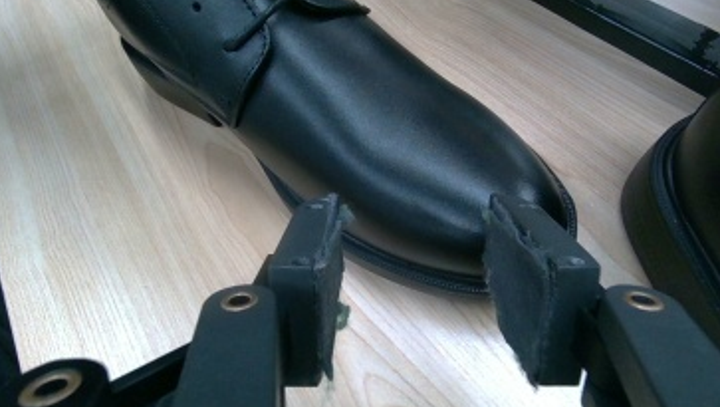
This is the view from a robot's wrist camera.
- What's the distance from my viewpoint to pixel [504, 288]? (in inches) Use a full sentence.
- From the lens, pixel [504, 288] is about 3.7 inches away.
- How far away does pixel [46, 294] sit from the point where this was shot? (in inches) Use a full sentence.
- As far as I can tell, pixel [46, 294] is 8.8 inches from the camera.
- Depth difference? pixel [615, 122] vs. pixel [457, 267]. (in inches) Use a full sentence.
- The front-to-back separation from pixel [457, 267] back to pixel [615, 122] is 2.0 inches.
